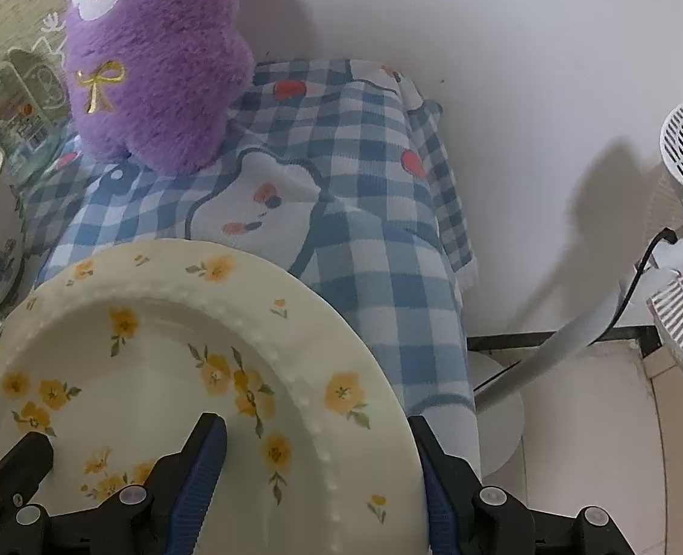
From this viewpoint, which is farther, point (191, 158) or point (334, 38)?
point (334, 38)

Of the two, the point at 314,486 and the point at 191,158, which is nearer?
the point at 314,486

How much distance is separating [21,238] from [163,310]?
13.2 centimetres

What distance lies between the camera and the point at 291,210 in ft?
0.55

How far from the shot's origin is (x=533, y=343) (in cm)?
84.7

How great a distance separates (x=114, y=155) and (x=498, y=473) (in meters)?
0.91

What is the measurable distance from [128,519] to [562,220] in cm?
54.4

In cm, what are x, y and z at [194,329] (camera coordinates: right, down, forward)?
(-5.1, 1.7, 12.0)

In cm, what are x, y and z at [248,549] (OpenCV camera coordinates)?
(-2.7, 8.2, 8.9)

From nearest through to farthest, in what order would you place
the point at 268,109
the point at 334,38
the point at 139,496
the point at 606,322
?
the point at 139,496, the point at 268,109, the point at 334,38, the point at 606,322

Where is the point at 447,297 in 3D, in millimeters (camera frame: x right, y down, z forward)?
(44, 8, 149)

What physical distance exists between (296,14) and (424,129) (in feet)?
0.46

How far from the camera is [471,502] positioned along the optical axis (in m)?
0.07

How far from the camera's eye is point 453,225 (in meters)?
0.36

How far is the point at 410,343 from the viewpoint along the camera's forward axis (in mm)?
132

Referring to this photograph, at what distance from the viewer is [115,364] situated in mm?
125

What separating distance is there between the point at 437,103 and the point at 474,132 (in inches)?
2.19

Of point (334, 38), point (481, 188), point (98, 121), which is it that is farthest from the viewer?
point (481, 188)

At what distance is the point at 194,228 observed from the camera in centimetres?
17.5

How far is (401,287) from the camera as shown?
143 mm

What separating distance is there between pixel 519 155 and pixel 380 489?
385 mm

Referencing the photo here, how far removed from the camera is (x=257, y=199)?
6.99 inches

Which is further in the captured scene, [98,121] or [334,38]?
[334,38]
